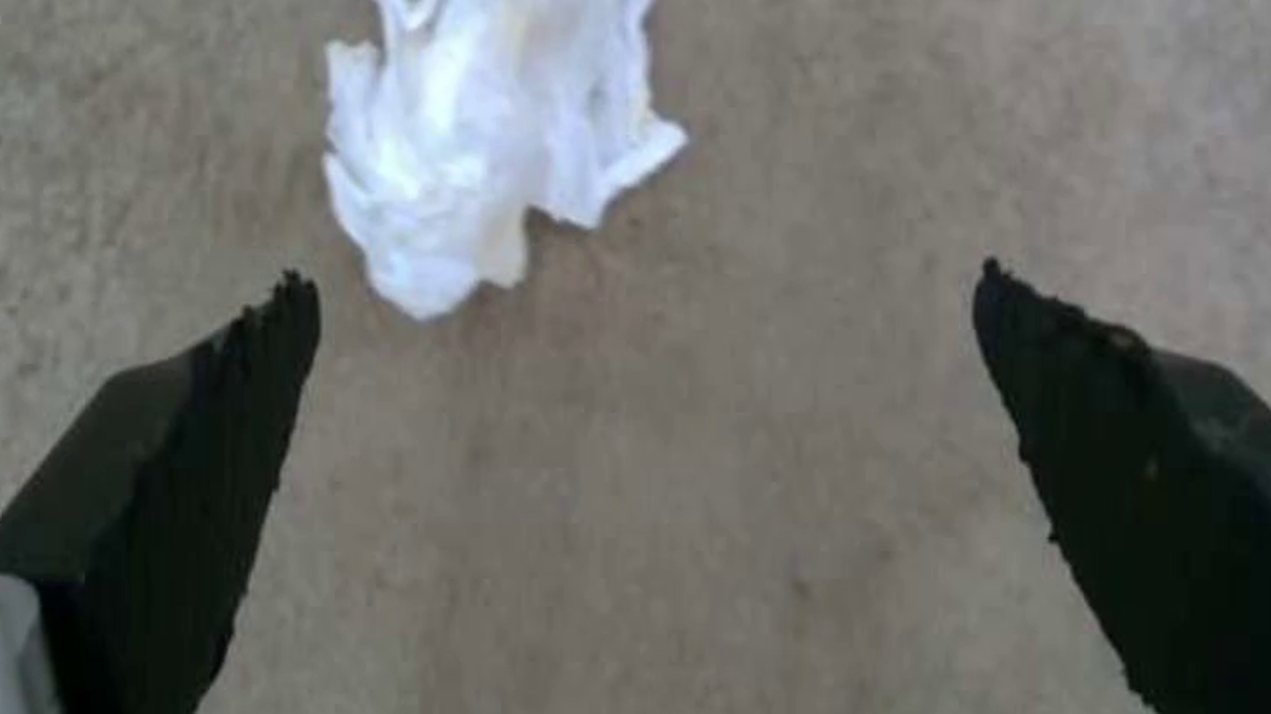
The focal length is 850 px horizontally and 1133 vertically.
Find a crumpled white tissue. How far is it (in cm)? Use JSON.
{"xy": [498, 37], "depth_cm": 20.9}
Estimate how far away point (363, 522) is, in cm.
21.8
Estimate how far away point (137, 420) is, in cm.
9.0
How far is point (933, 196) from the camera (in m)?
0.247
